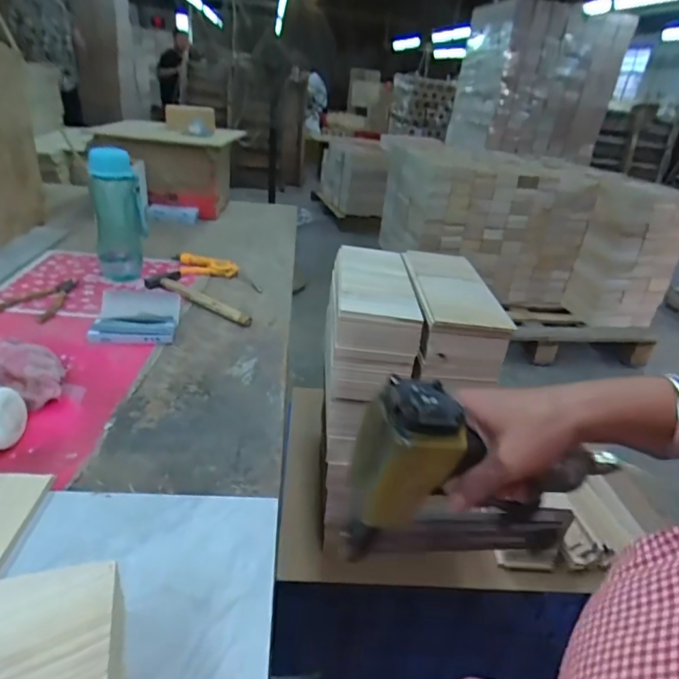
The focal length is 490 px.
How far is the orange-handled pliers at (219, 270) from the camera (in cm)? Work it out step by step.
Edge pixels: (179, 270), (262, 290)
Real size across the view ≈ 17.6 cm
Size in pixels = √((262 − 179)² + (290 − 270)²) = 85 px
Depth = focal length × real size / size in pixels = 490 × 17.6 / 85 = 101.5 cm
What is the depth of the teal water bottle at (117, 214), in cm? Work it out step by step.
Edge pixels: (110, 146), (127, 281)
Real size across the view ≈ 24.9 cm
Size in pixels = √((127 − 110)² + (281 − 146)²) = 136 px
Depth = focal length × real size / size in pixels = 490 × 24.9 / 136 = 89.7 cm
